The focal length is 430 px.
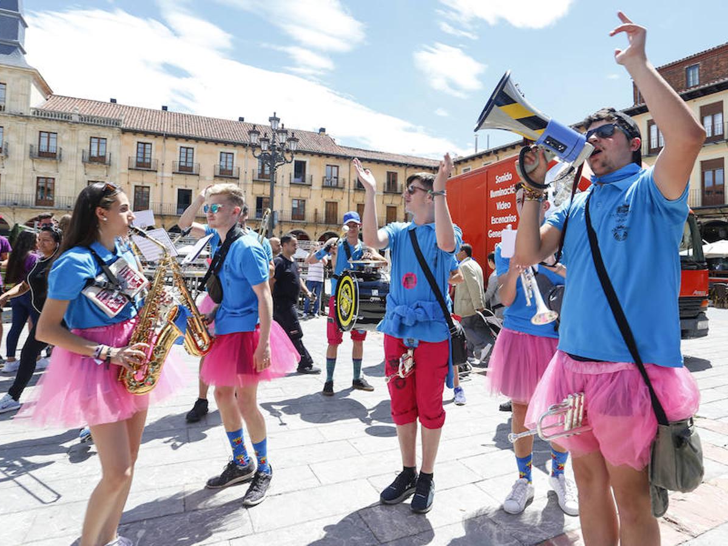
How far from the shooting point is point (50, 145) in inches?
1217

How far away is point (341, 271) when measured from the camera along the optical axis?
5658 millimetres

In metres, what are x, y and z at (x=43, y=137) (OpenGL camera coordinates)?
(-23.50, 9.94, -30.67)

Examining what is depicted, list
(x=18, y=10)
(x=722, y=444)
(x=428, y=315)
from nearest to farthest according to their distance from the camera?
(x=428, y=315) → (x=722, y=444) → (x=18, y=10)

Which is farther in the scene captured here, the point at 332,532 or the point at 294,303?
the point at 294,303

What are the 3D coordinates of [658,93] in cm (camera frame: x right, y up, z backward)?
(100, 61, -148)

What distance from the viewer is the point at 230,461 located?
3121 mm

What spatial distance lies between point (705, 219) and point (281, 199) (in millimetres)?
29613

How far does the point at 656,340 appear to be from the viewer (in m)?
1.61

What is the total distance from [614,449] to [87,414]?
2250 millimetres

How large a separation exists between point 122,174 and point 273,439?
35.3m

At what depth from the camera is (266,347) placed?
2.79 metres

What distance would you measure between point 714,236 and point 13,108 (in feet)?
154

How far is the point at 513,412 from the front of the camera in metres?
2.94

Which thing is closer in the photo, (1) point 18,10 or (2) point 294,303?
(2) point 294,303

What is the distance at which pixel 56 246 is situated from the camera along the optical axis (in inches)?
204

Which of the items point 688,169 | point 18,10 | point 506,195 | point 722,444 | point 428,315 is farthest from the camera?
point 18,10

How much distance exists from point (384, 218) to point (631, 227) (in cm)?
3875

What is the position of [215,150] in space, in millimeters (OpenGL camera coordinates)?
(-12456, 10210, -35371)

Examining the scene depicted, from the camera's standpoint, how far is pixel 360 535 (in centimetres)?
242

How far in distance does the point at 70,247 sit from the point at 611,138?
8.54 feet

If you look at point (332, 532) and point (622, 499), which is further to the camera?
point (332, 532)

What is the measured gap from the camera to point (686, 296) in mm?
6988
